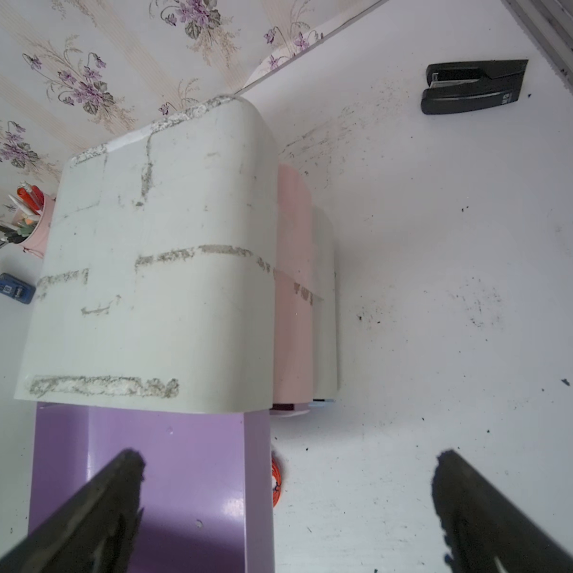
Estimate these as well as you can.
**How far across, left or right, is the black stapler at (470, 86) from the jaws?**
Right: 21.2cm.

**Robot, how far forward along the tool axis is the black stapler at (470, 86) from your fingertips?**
Approximately 36.1cm.

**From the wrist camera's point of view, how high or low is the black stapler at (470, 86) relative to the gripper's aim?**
Up: 11.3cm.

